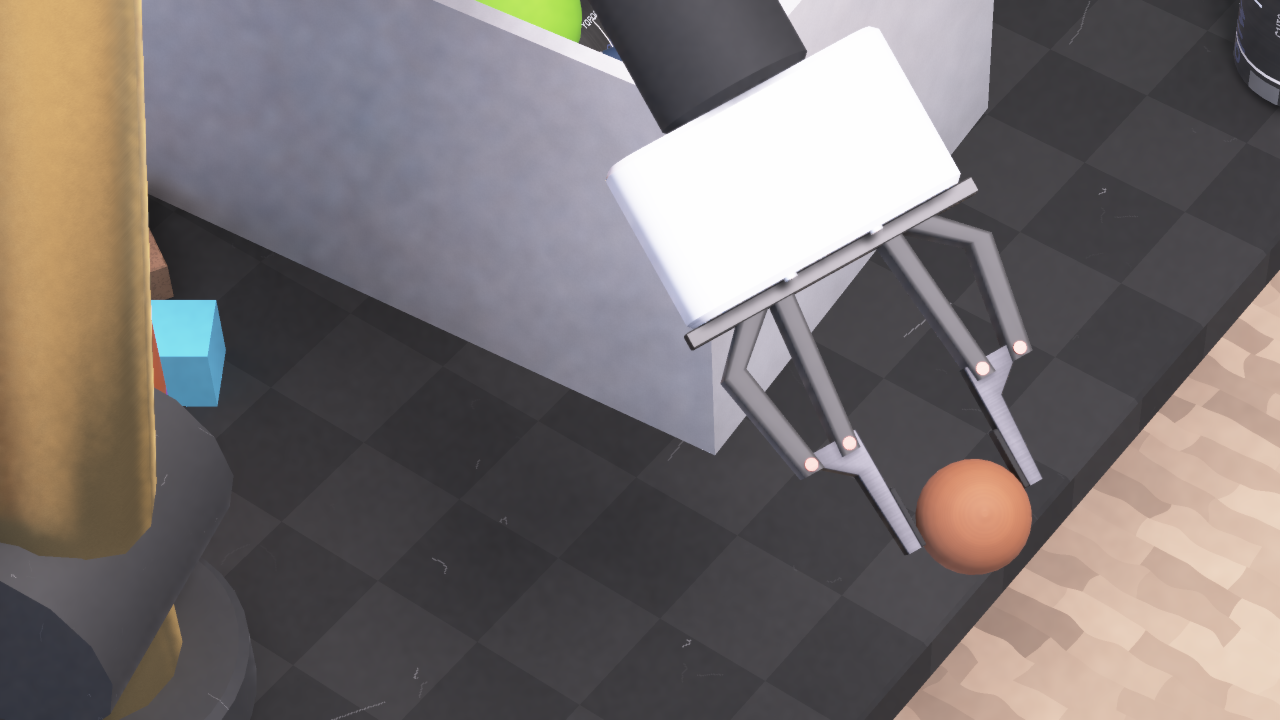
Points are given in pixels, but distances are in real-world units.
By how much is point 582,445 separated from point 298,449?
13.1cm

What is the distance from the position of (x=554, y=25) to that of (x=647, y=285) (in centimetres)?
13.3

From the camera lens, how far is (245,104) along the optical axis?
62.85 inches

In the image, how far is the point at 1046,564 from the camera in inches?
102.21

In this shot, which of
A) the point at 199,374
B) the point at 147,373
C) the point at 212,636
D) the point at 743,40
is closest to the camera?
the point at 743,40

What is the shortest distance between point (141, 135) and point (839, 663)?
1.438 feet

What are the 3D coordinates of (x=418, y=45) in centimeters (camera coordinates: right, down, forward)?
(-9.6, -13.6, 148.9)

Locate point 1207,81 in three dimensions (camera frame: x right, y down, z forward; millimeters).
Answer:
(284, -139, 1724)

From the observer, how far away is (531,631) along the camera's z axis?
4.970 ft

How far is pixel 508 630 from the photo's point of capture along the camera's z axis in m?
1.516

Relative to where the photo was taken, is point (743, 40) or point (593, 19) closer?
point (743, 40)

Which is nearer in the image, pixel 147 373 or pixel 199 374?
pixel 147 373

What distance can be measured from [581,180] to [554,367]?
5.46 inches

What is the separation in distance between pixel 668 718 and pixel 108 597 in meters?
0.259

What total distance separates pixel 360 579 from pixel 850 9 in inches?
13.10

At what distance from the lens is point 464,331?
162.4cm

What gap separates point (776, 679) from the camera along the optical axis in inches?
58.78

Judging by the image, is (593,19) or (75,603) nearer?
(75,603)

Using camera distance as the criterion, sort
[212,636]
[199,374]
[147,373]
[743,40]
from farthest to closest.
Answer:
[199,374]
[212,636]
[147,373]
[743,40]

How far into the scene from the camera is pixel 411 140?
1.541 m

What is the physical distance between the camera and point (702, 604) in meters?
1.521

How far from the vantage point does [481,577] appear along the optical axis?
153.5cm

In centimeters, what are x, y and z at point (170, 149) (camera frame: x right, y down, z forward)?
(-22.6, -10.1, 166.0)
